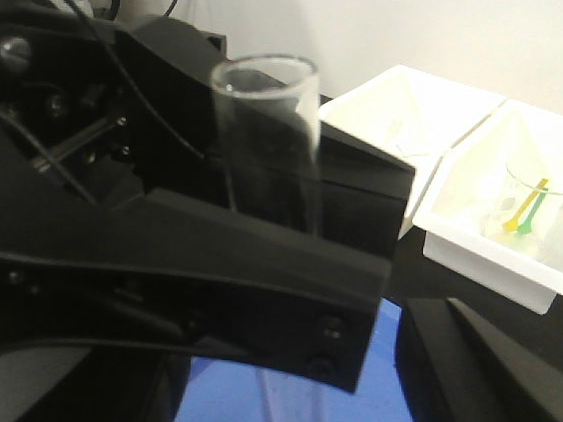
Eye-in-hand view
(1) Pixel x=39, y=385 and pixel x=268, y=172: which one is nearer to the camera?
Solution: Pixel x=268, y=172.
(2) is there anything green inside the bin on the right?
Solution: Yes, there's a green item in the bin on the right.
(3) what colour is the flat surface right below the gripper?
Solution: The flat surface below the gripper is blue.
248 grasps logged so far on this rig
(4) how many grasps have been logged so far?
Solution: 248 grasps
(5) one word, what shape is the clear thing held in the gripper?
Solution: Cylindrical
